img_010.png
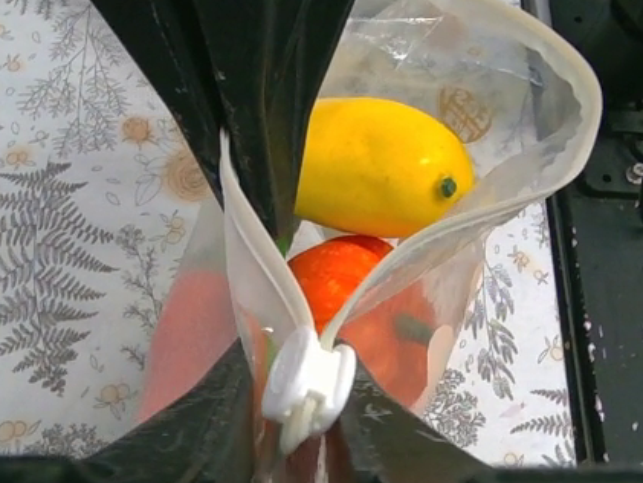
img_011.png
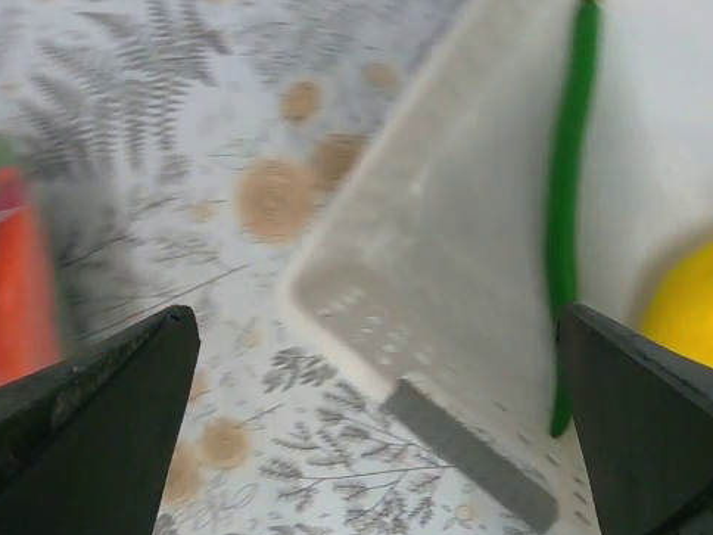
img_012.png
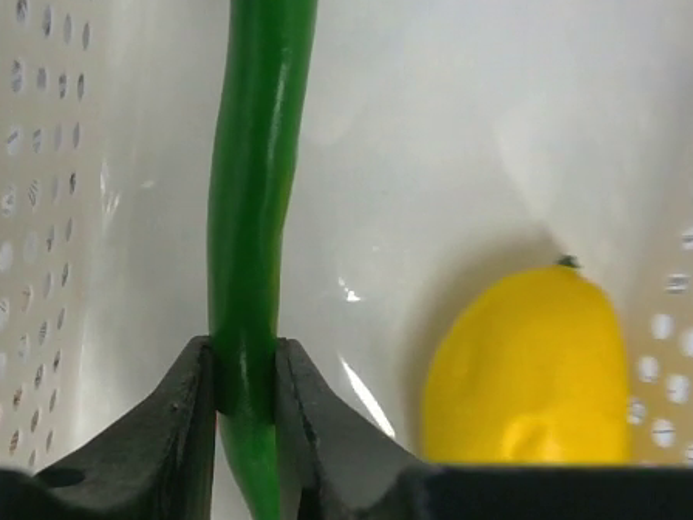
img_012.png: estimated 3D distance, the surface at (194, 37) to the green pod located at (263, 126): 12.9 cm
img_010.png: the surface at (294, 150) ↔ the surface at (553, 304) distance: 31.2 cm
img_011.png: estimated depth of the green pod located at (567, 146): 30.4 cm
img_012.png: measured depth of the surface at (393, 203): 23.4 cm
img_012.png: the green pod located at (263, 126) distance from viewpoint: 10.5 cm
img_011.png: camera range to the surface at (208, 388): 36.9 cm
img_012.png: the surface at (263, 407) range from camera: 13.3 cm
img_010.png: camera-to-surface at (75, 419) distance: 36.3 cm
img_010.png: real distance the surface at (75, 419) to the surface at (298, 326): 29.2 cm
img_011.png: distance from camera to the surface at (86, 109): 37.2 cm
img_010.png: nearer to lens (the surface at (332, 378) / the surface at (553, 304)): The surface at (332, 378)
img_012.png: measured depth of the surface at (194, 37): 21.7 cm
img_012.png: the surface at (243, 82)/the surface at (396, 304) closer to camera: The surface at (243, 82)
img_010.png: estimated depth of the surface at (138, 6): 11.3 cm
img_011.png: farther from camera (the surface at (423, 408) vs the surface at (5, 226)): The surface at (5, 226)
